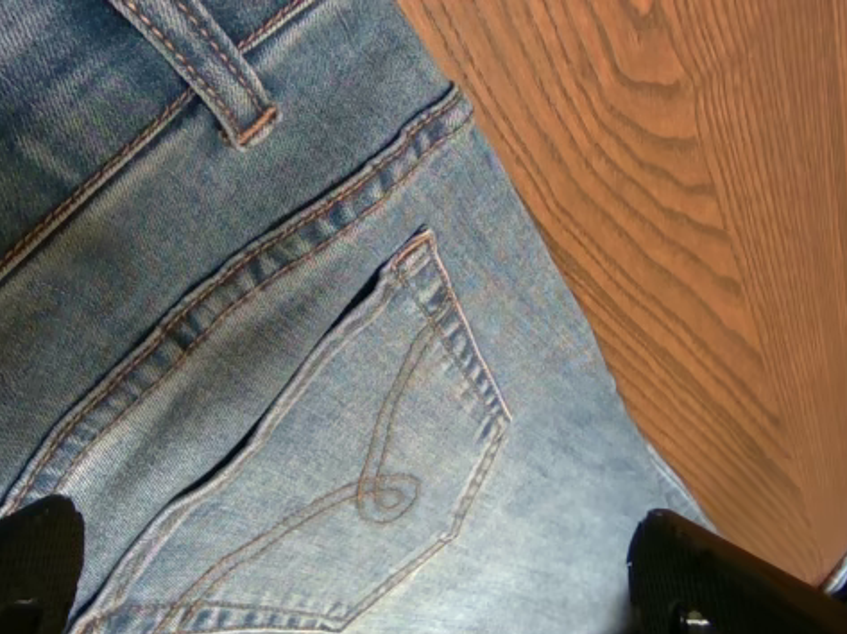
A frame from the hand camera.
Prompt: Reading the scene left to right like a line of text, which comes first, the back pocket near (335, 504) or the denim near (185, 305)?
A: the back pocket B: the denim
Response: B: the denim

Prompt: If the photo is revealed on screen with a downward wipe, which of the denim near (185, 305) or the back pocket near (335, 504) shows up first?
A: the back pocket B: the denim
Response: B: the denim

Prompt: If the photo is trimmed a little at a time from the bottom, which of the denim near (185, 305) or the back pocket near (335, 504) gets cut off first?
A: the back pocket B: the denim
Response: A: the back pocket

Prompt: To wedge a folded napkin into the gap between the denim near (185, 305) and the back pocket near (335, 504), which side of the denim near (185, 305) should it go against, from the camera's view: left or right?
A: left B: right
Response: B: right

